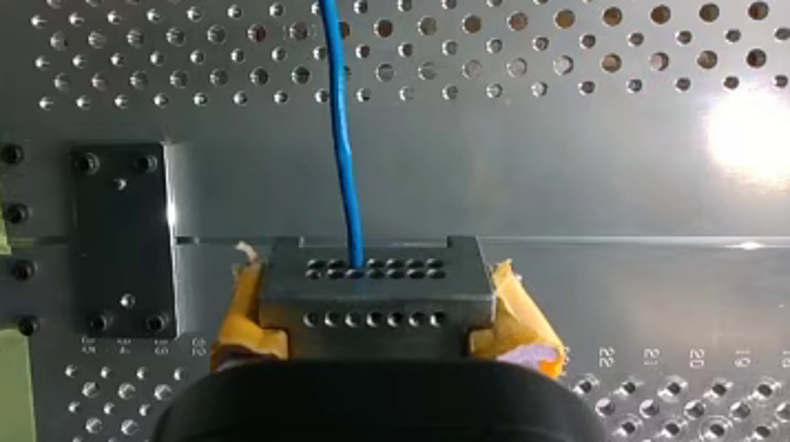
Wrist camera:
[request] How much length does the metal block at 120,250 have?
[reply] Roughly 9.6 cm.
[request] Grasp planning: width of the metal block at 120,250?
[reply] Probably around 5.2 cm.
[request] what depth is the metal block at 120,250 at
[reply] Around 33.4 cm.
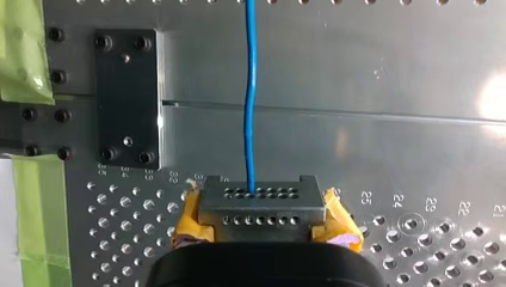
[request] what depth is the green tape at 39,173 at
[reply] Around 29.5 cm.
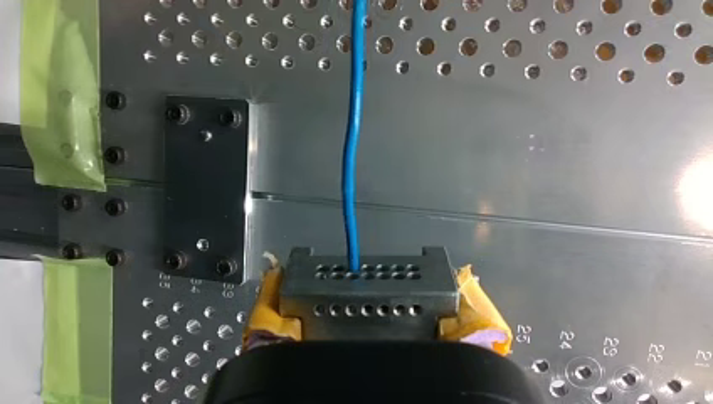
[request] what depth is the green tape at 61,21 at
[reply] Around 28.5 cm.
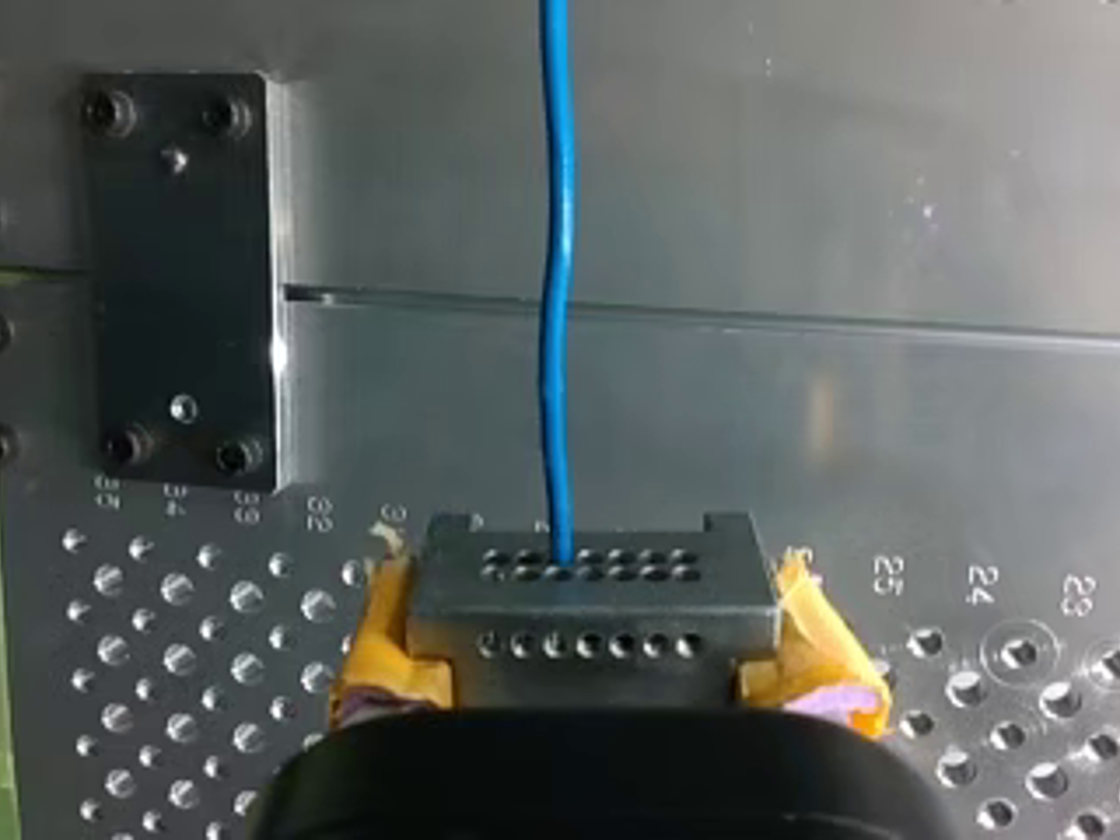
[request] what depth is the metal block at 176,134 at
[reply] Around 24.9 cm.
